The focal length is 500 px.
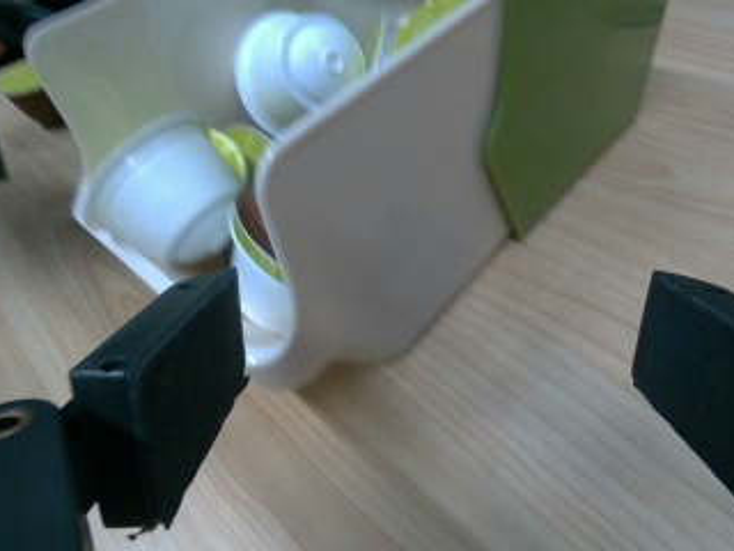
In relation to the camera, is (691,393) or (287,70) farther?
(287,70)

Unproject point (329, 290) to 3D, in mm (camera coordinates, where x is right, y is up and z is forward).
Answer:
(-10, -4, 139)

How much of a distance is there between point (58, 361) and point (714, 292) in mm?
245

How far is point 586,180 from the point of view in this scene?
245 mm

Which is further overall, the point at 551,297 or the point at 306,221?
the point at 551,297

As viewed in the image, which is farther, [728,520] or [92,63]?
[92,63]

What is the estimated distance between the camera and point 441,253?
0.180 m

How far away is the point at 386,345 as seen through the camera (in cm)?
18.4

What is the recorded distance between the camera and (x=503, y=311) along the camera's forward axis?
0.663 feet

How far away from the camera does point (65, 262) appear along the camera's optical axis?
0.270 metres

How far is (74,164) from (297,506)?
0.929 ft

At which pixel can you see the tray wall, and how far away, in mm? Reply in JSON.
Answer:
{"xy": [397, 207], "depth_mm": 146}

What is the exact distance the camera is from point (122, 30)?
19.0 cm

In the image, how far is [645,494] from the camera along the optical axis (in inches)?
5.86

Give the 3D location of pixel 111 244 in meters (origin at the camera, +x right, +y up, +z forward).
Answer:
(-0.092, 0.011, 0.184)

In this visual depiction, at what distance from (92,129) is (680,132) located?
28.0 centimetres

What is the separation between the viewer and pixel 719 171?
23.3 centimetres

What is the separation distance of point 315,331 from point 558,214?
0.476 feet
